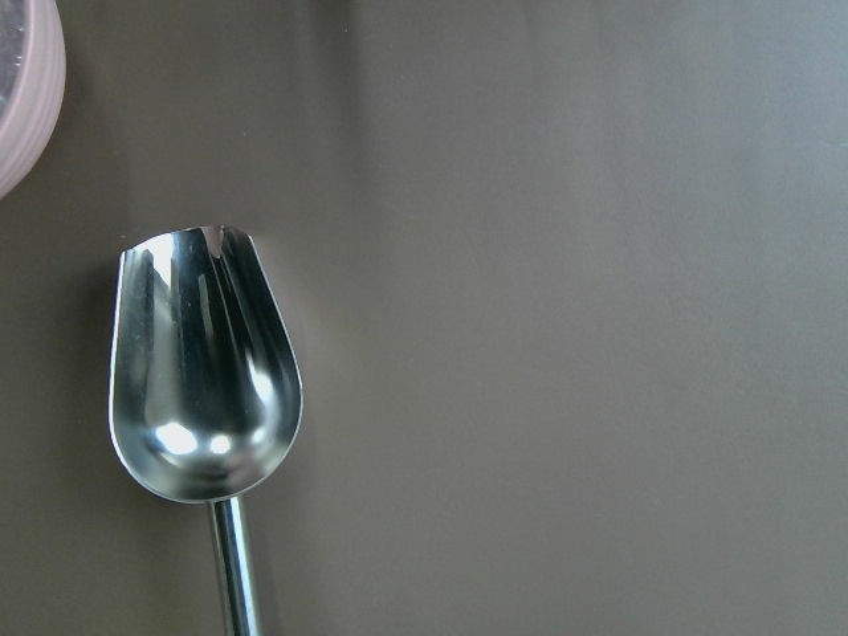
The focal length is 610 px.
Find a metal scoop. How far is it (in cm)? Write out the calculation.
Location: (204, 370)
Edges: (109, 427), (297, 433)
Span in the image = sqrt((297 - 109)^2 + (433 - 427)^2) = 188 px
Real span ≈ 9.3 cm
Distance from the camera = focal length * real span / span in the image = 610 * 9.3 / 188 = 30.2 cm
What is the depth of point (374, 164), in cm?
35.3
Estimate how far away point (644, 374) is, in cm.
36.9
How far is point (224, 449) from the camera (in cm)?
32.0
